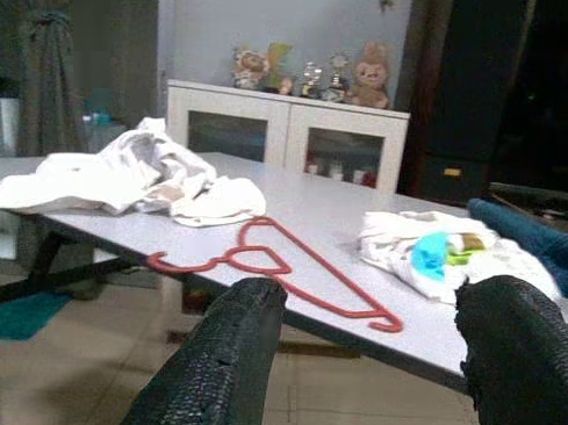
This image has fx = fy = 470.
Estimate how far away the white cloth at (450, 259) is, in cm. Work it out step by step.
Physical span ≈ 23.9 cm
Edge pixels: (359, 239), (555, 282)
Span in the image = sqrt((555 - 359)^2 + (282 - 239)^2) = 201 px
Distance from the camera = focal length * physical span / span in the image = 470 * 23.9 / 201 = 55.9 cm
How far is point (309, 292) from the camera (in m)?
0.478
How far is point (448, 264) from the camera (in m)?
0.556
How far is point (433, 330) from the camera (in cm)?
43.6
